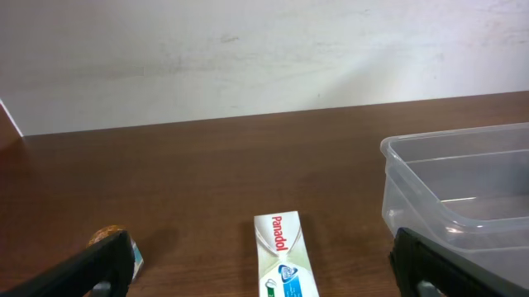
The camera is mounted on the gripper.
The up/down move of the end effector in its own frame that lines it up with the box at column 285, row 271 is 0.131 m down.
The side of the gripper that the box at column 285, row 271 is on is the right.
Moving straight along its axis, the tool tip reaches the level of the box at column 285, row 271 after 0.096 m.
